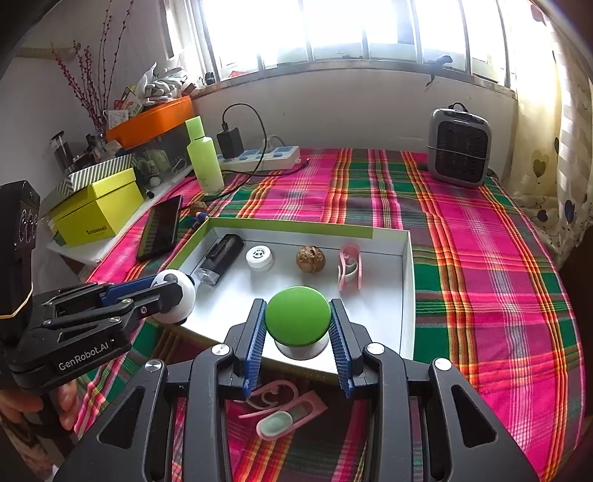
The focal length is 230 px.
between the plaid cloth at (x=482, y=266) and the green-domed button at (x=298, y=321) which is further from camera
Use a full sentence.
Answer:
Ranking the plaid cloth at (x=482, y=266) and the green-domed button at (x=298, y=321) by depth, the farther comes out as the plaid cloth.
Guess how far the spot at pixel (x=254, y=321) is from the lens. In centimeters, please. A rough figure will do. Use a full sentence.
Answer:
In camera coordinates, the spot at pixel (x=254, y=321) has a depth of 10 centimeters.
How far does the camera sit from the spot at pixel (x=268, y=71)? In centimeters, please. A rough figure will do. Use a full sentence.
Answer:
Seen from the camera, the spot at pixel (x=268, y=71) lies at a depth of 47 centimeters.
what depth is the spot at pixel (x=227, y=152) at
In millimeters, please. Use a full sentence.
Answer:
In this image, the depth of the spot at pixel (x=227, y=152) is roughly 478 millimeters.
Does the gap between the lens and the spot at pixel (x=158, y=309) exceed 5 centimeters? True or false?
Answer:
True
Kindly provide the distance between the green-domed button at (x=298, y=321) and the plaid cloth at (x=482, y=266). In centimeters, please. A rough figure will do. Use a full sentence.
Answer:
The segment joining the green-domed button at (x=298, y=321) and the plaid cloth at (x=482, y=266) has a length of 23 centimeters.
